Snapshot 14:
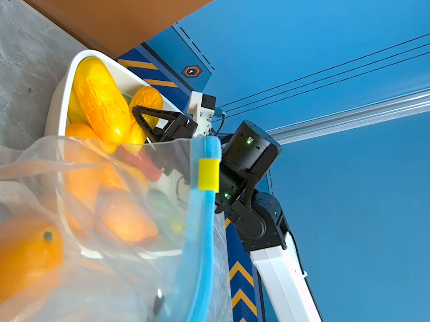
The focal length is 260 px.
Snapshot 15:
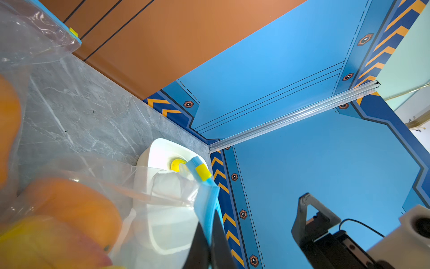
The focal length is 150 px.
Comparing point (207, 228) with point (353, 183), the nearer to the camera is point (207, 228).
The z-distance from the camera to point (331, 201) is 69.7 cm.
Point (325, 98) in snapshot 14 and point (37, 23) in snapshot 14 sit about 71.5 cm from each other.
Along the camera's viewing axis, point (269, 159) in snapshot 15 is 88.5 cm out.
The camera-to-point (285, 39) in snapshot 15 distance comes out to 47.9 cm.
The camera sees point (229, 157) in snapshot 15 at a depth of 100.3 cm.
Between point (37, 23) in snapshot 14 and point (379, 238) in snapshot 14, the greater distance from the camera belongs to point (379, 238) in snapshot 14.
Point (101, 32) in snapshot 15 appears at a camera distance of 37.5 cm.
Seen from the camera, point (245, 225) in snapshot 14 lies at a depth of 37.3 cm.
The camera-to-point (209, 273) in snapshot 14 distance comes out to 9.4 cm.
